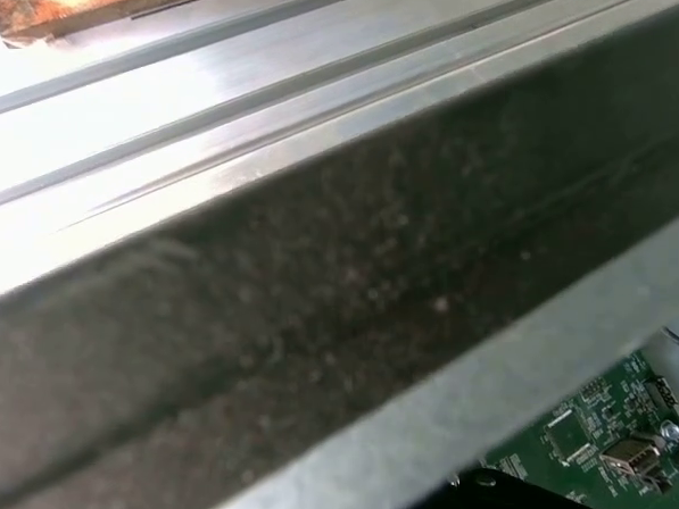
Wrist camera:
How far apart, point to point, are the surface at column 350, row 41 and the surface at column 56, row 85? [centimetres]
13.6 centimeters
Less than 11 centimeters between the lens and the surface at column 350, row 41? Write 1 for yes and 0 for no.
0
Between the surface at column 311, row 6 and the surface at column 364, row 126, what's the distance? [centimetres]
6.8 centimeters
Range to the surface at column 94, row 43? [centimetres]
19.9 centimeters
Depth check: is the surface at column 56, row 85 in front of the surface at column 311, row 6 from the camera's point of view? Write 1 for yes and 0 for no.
1
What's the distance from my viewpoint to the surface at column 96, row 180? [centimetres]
18.9 centimeters
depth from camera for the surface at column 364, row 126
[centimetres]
21.6 centimeters
